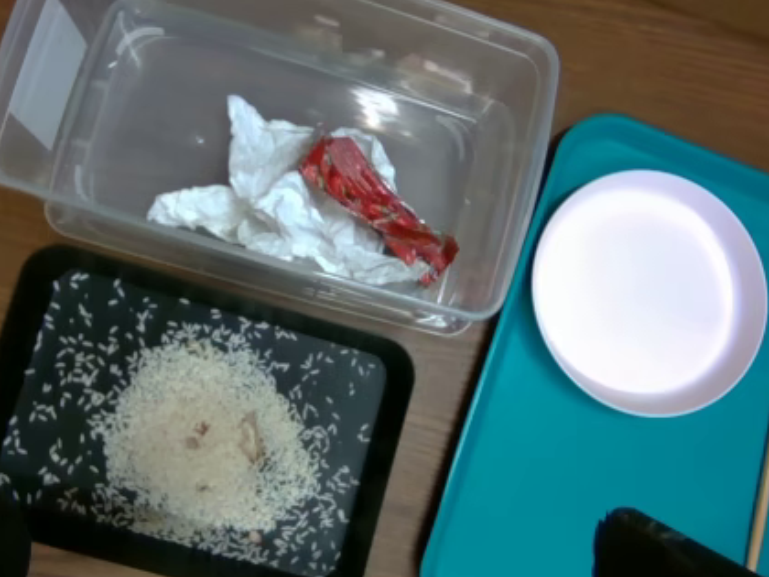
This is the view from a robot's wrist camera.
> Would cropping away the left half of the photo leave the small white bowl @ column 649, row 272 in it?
Yes
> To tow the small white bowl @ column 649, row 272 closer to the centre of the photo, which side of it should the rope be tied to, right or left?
Left
